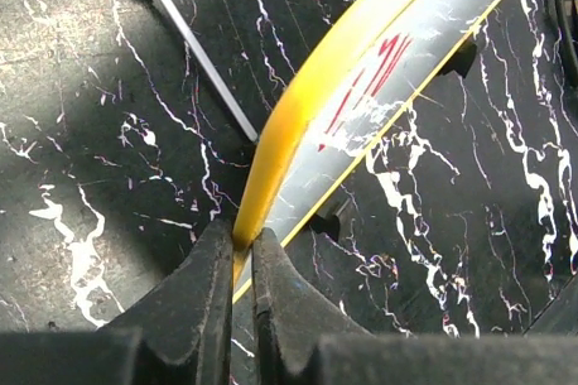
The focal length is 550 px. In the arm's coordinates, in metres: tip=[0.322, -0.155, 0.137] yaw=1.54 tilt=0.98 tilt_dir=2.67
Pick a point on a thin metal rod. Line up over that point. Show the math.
Thin metal rod: at (168, 5)
Spot straight below the gripper: (100, 200)
Error right in the picture ≈ 0.028 m
Error up in the picture ≈ 0.091 m
Picture right, in the arm's axes = (cos(yaw), sin(yaw)) = (cos(1.54), sin(1.54)) = (0.031, 1.000)
Picture up, in the arm's axes = (-sin(yaw), cos(yaw)) = (-1.000, 0.031)
Move = error right × picture right + error up × picture up = 0.028 × (0.031, 1.000) + 0.091 × (-1.000, 0.031) = (-0.090, 0.031) m
Target = tip + move = (0.322, -0.155) + (-0.090, 0.031) = (0.232, -0.124) m
Distance to move = √((-0.090)² + 0.031²) = 0.095 m
Lined up already (within 0.02 m)? 0.095 ≥ 0.02, so no
